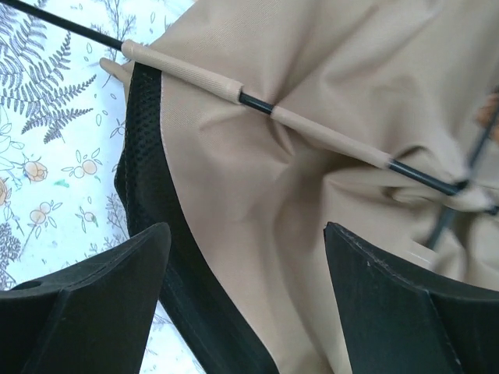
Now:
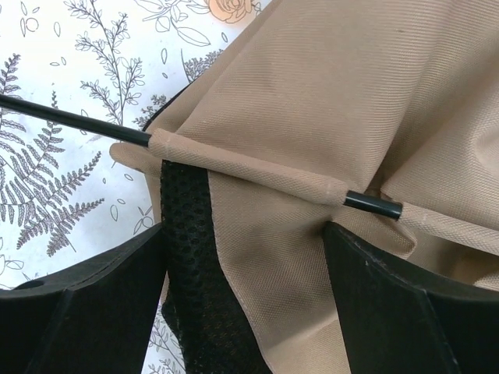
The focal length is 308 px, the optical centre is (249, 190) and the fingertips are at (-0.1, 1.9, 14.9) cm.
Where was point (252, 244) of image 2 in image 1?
[186, 133]
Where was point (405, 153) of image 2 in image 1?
[291, 84]
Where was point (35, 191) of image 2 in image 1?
[43, 94]
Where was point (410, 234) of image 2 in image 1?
[286, 140]
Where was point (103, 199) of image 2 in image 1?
[92, 109]
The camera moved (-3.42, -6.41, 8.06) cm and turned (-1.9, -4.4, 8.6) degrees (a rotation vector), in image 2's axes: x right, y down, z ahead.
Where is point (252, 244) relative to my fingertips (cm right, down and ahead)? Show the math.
In image 1: (186, 133)
Lens distortion: small
Without the rotation = (186, 133) rotated by (1.9, 4.4, -8.6) degrees = (201, 132)
Shift in y = 132 − 244 = -112 px
Pixels from centre = 132 − 190 = -58 px
Depth = (focal length × move down − pixels from centre × move ahead) ÷ shift = (308 × (-6.41) − (-58) × 8.06) ÷ (-112) = (-1974.28 − (-467.48)) ÷ (-112) = -1506.8 ÷ (-112) = 13.5 cm
Right of the camera = (x − centre x) × depth ÷ focal length = (252 − 249) × 13.5 ÷ 308 = 0.1 cm
Down from the camera = (y − centre y) × depth ÷ focal length = (244 − 190) × 13.5 ÷ 308 = 2.4 cm
From the fingertips = (right, down, depth) − fingertips = (0.1, 2.4, 13.5) − (-0.1, 1.9, 14.9) = (0.2, 0.5, -1.4) cm
Between the fingers? yes
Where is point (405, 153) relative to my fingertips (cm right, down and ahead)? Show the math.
In image 1: (291, 84)
Lens distortion: small
Without the rotation = (291, 84) rotated by (1.9, 4.4, -8.6) degrees = (298, 64)
Shift in x = 298 − 405 = -107 px
Pixels from centre = 298 − 249 = 49 px
Depth = (focal length × move right − pixels from centre × move ahead) ÷ shift = (308 × (-3.42) − 49 × 8.06) ÷ (-107) = (-1053.36 − 394.94) ÷ (-107) = -1448.3 ÷ (-107) = 13.5 cm
Right of the camera = (x − centre x) × depth ÷ focal length = (405 − 249) × 13.5 ÷ 308 = 6.8 cm
Down from the camera = (y − centre y) × depth ÷ focal length = (153 − 190) × 13.5 ÷ 308 = -1.6 cm
From the fingertips = (right, down, depth) − fingertips = (6.8, -1.6, 13.5) − (-0.1, 1.9, 14.9) = (6.9, -3.5, -1.4) cm
Between the fingers? no
